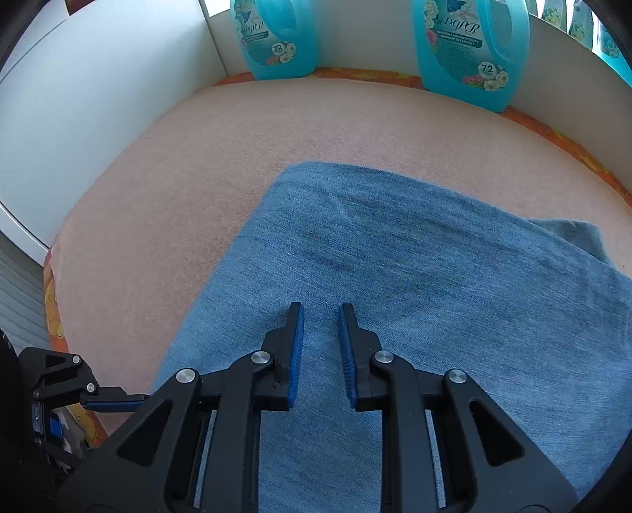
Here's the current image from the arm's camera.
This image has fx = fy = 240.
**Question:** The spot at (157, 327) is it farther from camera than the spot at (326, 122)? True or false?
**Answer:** False

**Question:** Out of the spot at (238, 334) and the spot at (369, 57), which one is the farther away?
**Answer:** The spot at (369, 57)

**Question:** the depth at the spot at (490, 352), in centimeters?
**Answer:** 9.2 cm

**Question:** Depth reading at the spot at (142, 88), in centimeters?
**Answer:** 32.2 cm

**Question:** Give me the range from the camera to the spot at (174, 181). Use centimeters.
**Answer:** 23.6 cm

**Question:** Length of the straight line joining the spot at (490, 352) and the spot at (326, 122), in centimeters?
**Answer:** 25.6 cm

